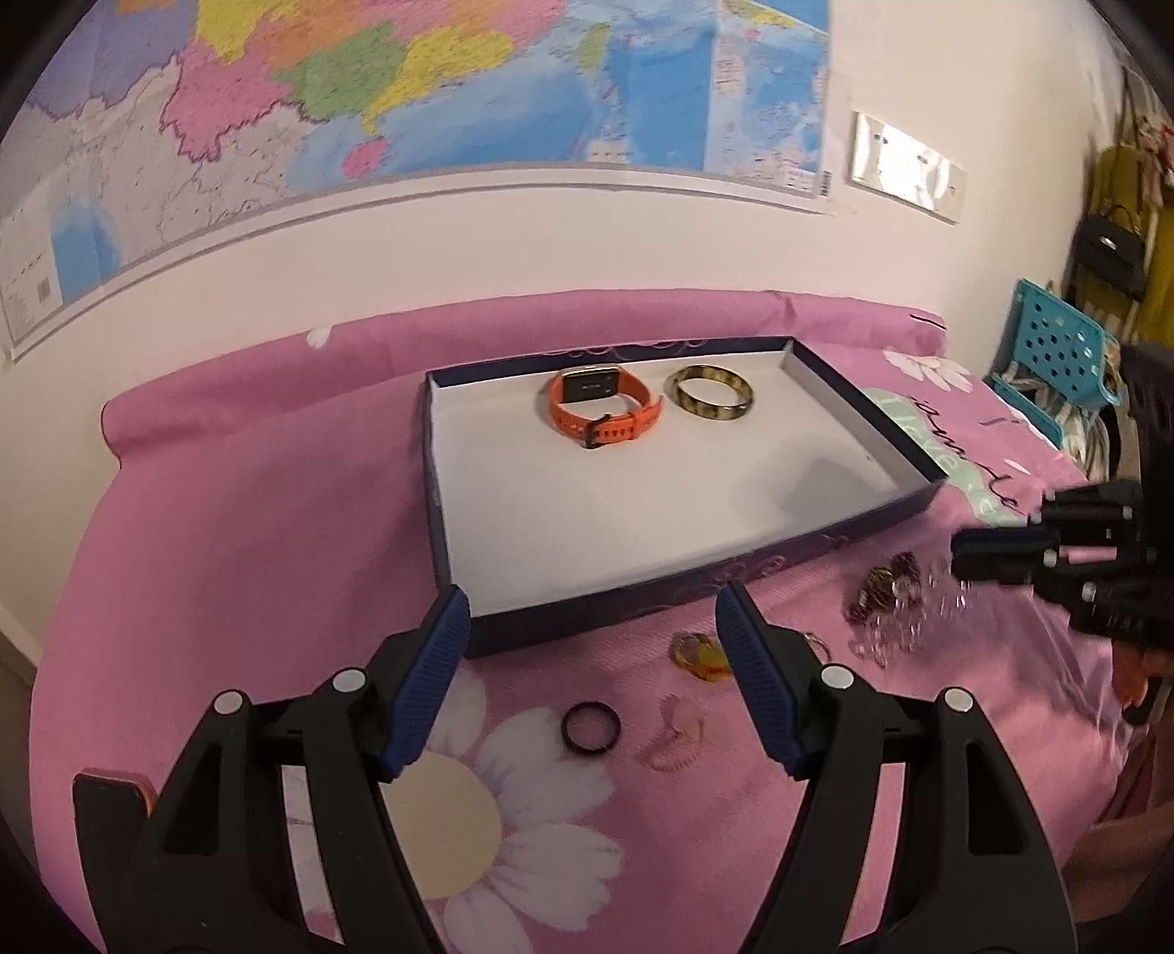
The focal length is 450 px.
the orange watch at (593, 382) z distance from camera ... 29.8cm
estimated width of the orange watch at (593, 382) ... 7.1cm
